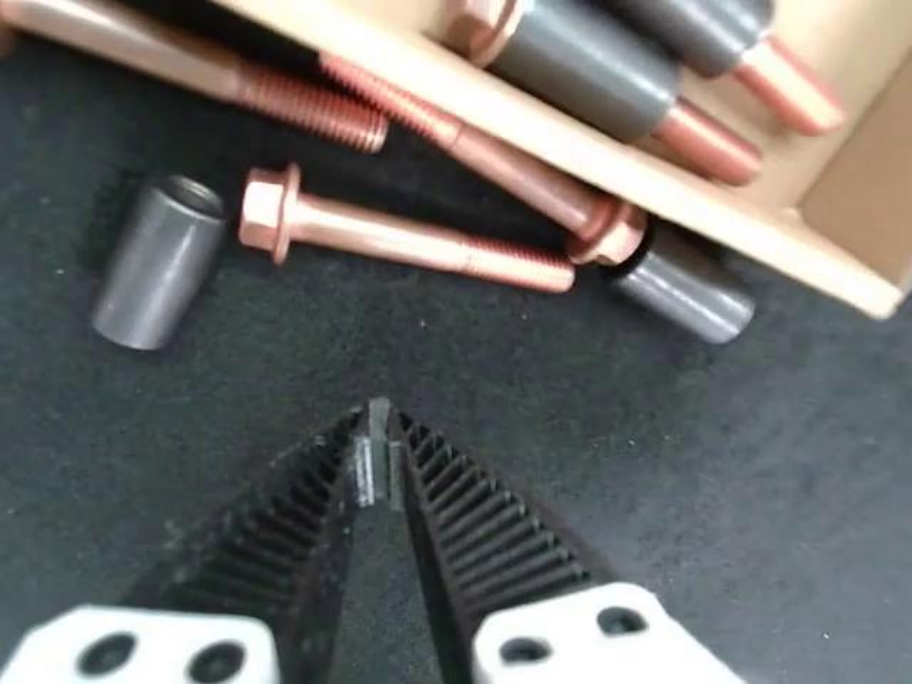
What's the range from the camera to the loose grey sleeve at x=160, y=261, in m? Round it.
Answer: 0.12 meters.
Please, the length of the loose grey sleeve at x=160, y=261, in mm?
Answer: 36 millimeters.
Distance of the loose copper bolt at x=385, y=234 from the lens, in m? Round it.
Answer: 0.13 meters.
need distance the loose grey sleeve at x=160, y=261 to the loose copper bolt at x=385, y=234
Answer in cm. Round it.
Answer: 4 centimeters.
